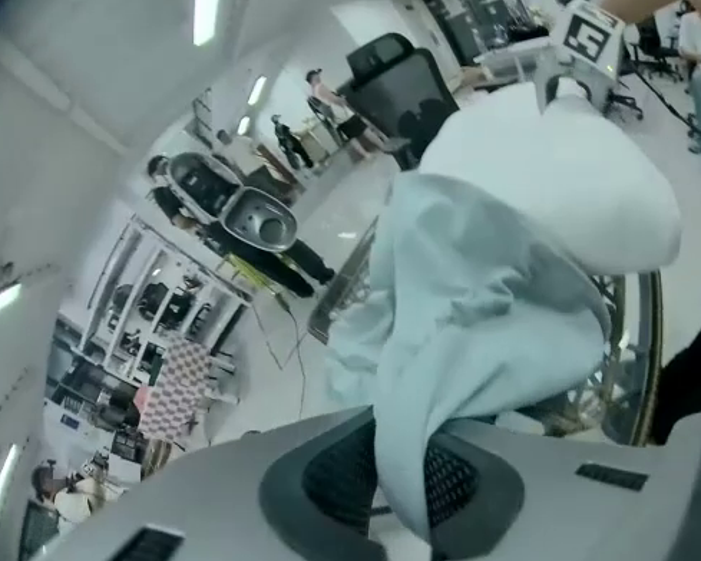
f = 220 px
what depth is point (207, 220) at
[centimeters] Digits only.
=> 116.6
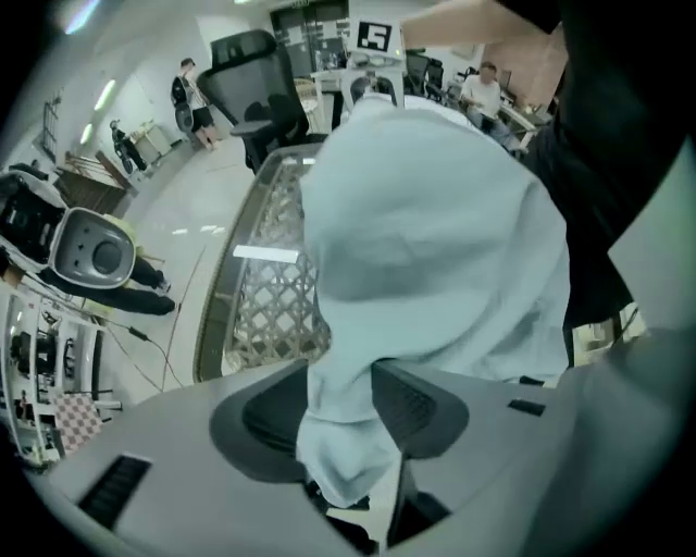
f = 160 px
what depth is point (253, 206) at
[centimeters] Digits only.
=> 33.3
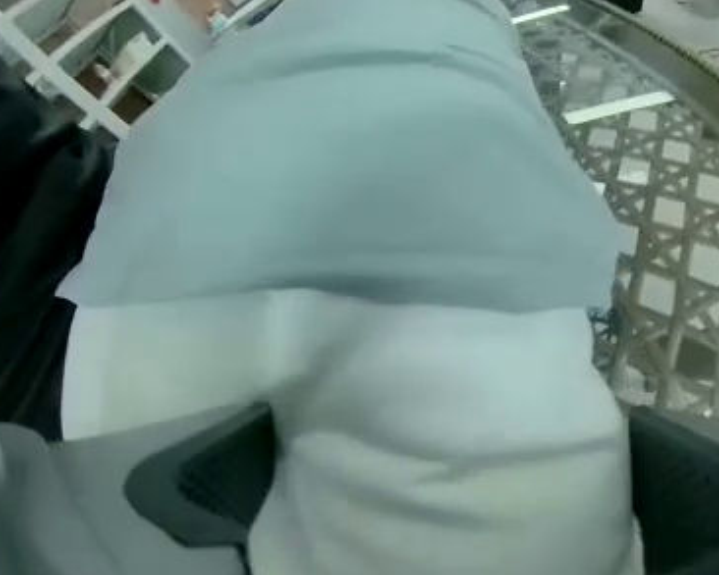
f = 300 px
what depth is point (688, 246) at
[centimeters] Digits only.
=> 10.8
